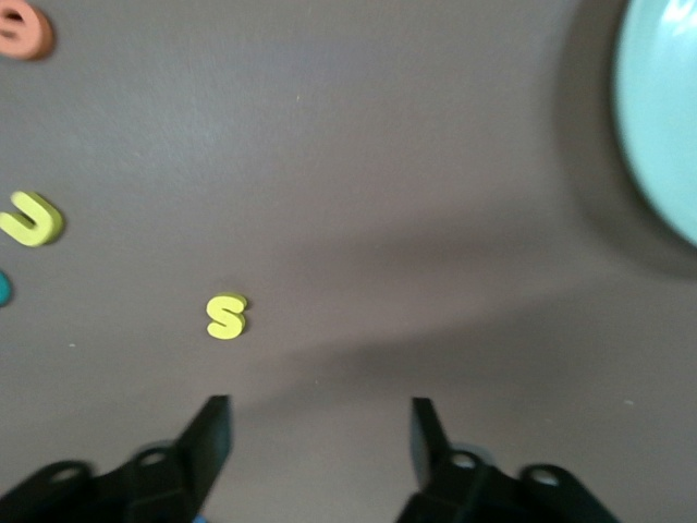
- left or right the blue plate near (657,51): right
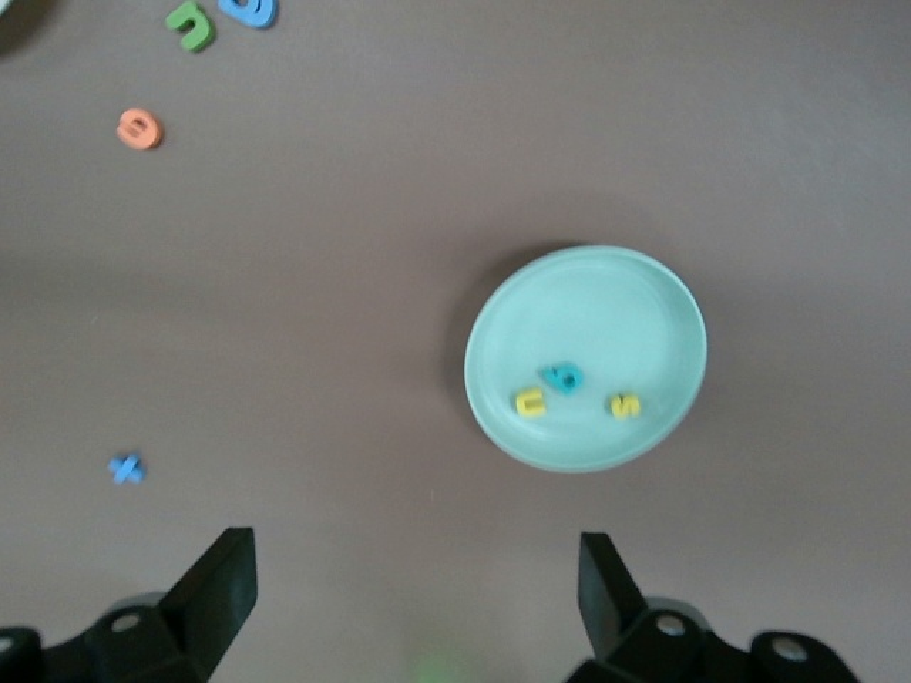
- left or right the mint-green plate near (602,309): right
